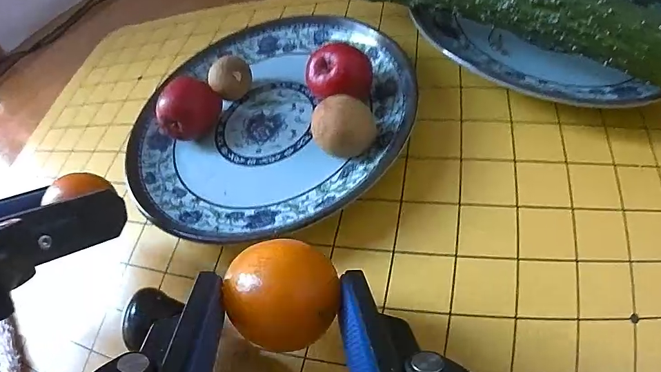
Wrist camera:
Question: If the orange at <280, 290> were perfectly sharp in this shot, would any blur on the yellowish fruit at <345, 129> come from it being behind the focus or in front of the focus?
Answer: Behind the focus.

Question: If a radar at the camera scanned the scene, which of the yellowish fruit at <345, 129> or the orange at <280, 290> would give the longer echo delay?
Answer: The yellowish fruit.

